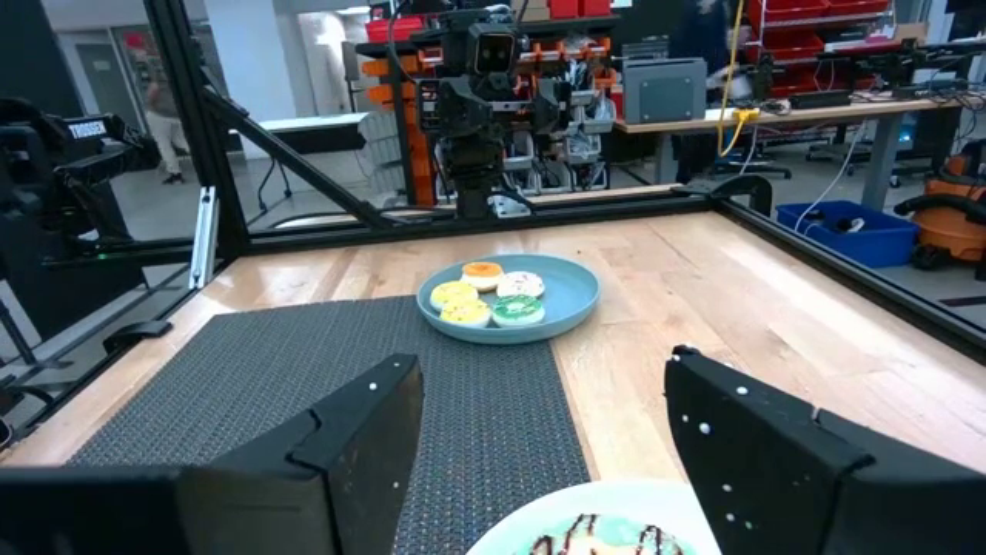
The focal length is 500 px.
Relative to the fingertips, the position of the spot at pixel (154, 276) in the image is higher.
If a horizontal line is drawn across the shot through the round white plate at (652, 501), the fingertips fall above it.
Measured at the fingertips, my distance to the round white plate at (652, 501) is 179mm.
